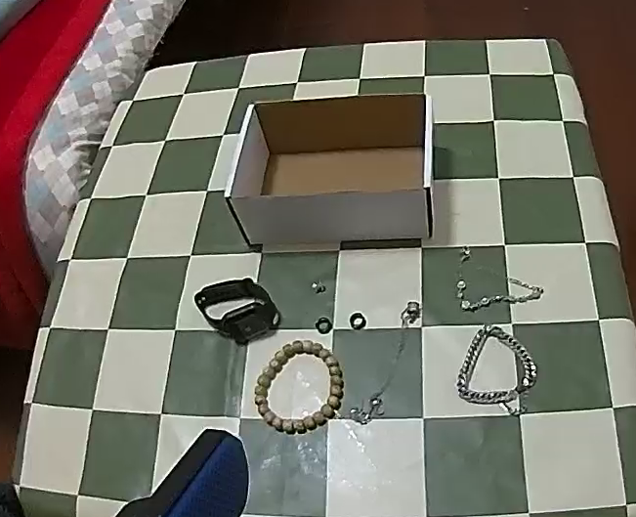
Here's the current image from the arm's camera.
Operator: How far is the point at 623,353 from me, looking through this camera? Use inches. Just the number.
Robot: 17.4
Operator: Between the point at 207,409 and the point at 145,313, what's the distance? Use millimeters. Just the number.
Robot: 121
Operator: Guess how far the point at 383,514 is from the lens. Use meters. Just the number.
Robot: 0.415
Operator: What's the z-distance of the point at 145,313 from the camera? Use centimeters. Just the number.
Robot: 55.7
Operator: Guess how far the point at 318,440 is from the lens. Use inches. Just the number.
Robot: 18.0
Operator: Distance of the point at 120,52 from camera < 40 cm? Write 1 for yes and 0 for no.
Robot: 0
